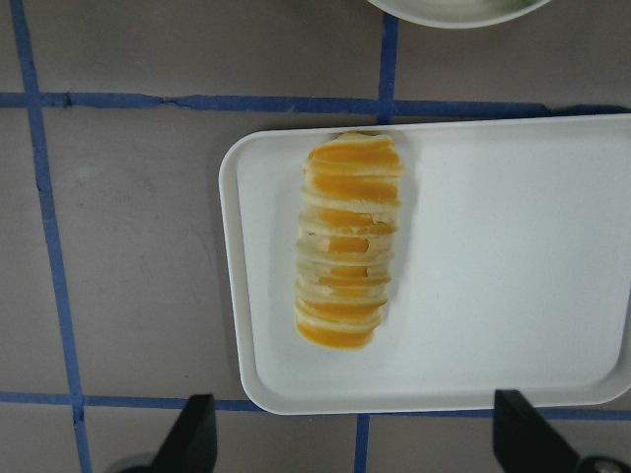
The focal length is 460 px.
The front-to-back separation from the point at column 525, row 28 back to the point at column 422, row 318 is 2.4 in.
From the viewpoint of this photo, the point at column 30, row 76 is 11.9 in away.
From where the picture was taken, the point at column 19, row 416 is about 15.1 in away.
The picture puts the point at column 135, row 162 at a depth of 12.5 in.
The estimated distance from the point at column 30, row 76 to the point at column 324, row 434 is 13.7 in.
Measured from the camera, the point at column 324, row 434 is 15.1 in away.
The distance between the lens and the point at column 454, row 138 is 12.1 in.
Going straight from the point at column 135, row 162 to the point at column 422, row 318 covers 9.4 in.
